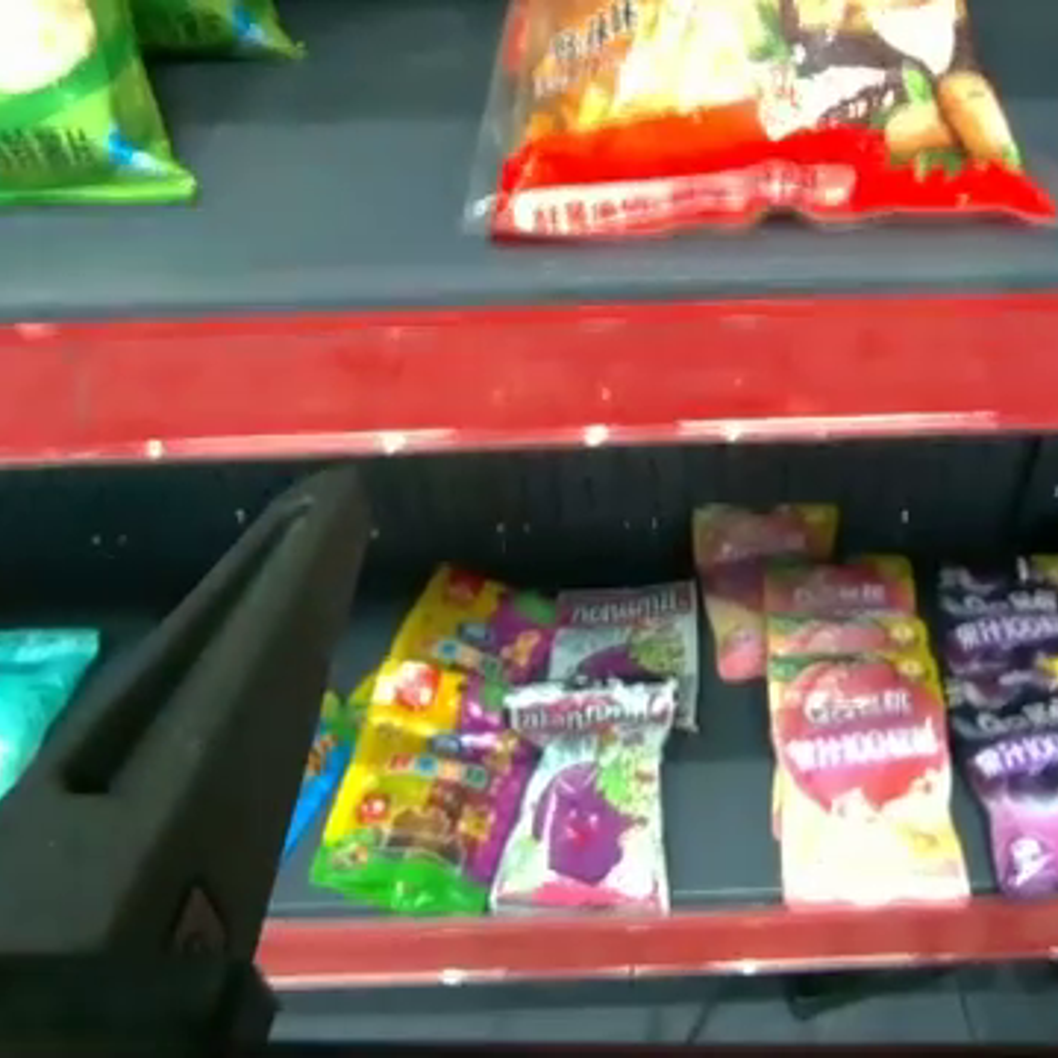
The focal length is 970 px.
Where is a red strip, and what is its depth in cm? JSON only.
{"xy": [239, 386], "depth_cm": 28.3}
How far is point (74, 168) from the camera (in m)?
0.325
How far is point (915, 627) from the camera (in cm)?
68.4
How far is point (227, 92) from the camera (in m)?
0.404
